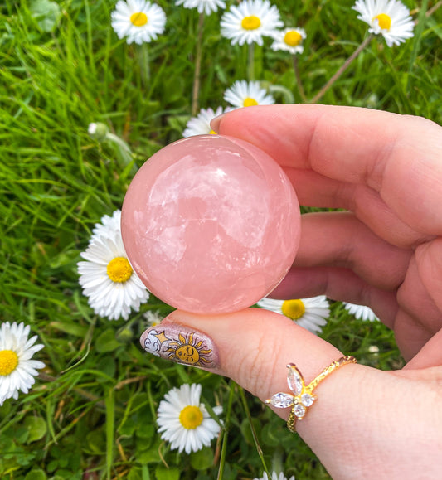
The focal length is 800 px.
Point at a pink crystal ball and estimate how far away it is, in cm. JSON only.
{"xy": [211, 225], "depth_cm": 19.0}
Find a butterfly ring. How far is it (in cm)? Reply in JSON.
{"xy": [303, 391], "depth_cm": 18.9}
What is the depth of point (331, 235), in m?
0.25
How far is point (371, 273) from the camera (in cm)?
25.1
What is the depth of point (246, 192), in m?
0.19
